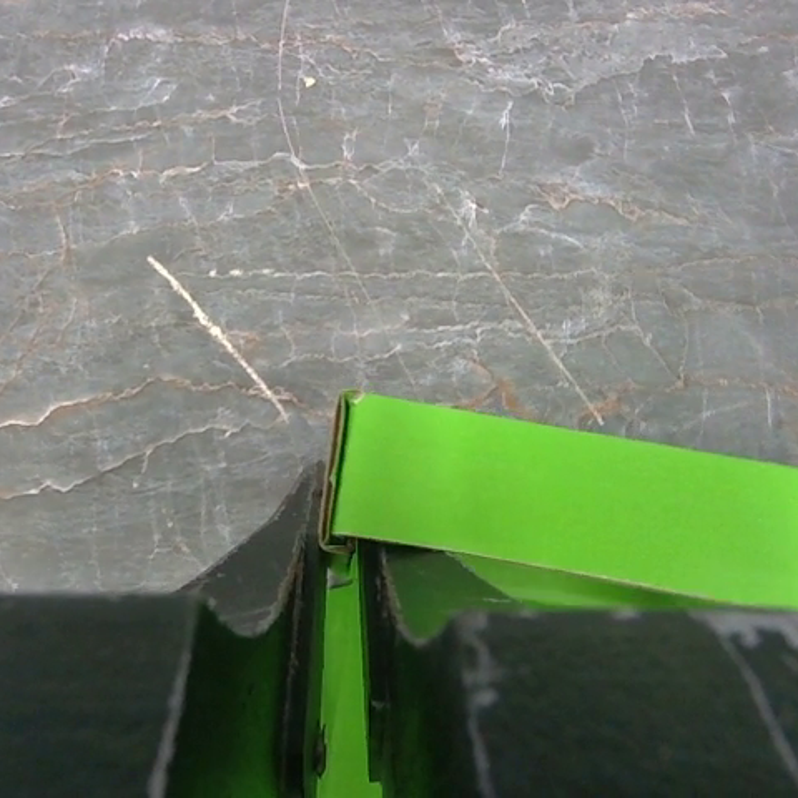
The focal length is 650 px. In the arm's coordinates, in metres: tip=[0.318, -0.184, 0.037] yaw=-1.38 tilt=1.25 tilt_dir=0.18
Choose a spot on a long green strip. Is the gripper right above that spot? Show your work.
Long green strip: at (710, 527)
Spot straight below the gripper: (342, 485)
Error right in the picture ≈ 0.052 m
Error up in the picture ≈ -0.020 m
Picture right, in the arm's axes = (cos(yaw), sin(yaw)) = (cos(-1.38), sin(-1.38)) = (0.190, -0.982)
Picture up, in the arm's axes = (-sin(yaw), cos(yaw)) = (0.982, 0.190)
Move = error right × picture right + error up × picture up = 0.052 × (0.190, -0.982) + (-0.020) × (0.982, 0.190) = (-0.010, -0.055) m
Goal = tip + move = (0.318, -0.184) + (-0.010, -0.055) = (0.308, -0.239) m
Length of the move = √((-0.010)² + (-0.055)²) = 0.056 m
Lined up (within 0.02 m)? 0.056 ≥ 0.02, so no
